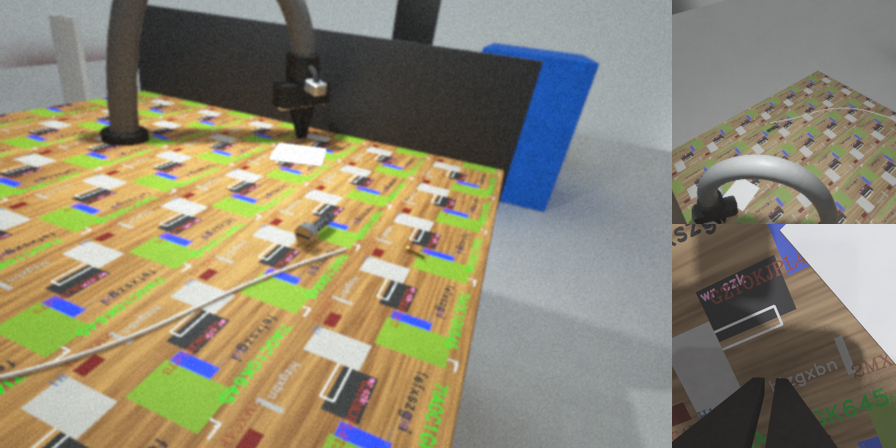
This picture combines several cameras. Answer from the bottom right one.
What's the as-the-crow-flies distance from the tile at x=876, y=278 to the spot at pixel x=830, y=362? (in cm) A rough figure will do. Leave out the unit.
5
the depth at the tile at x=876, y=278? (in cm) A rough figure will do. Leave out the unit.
11
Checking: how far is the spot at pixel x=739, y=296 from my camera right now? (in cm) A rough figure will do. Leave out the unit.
12
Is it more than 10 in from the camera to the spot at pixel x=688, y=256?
No.
